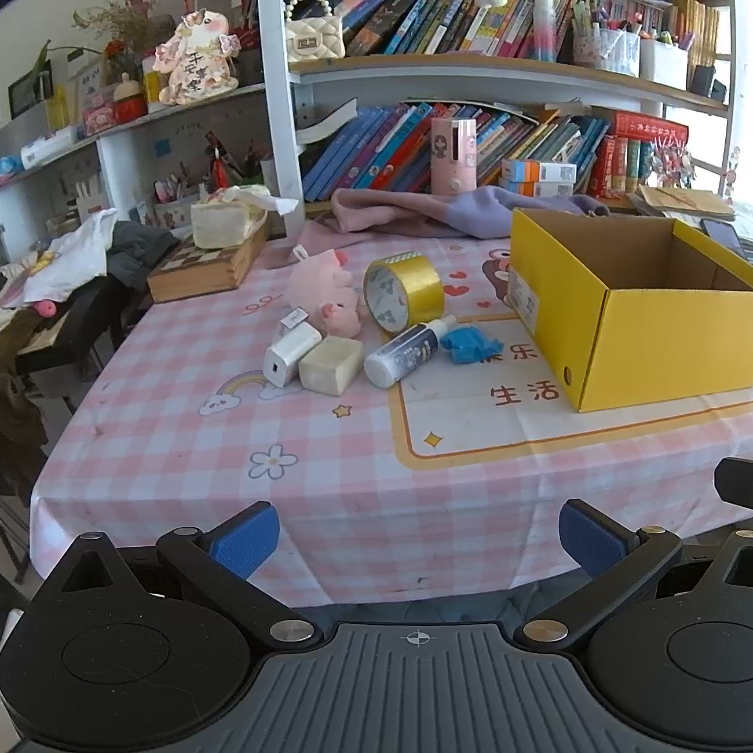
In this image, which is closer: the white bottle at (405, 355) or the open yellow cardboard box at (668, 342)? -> open yellow cardboard box
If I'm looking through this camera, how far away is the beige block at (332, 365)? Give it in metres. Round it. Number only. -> 0.38
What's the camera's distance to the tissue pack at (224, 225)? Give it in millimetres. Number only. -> 567
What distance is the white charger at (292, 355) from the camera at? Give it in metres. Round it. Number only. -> 0.38
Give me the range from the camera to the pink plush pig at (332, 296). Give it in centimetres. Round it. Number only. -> 43
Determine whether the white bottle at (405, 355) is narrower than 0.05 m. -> Yes.
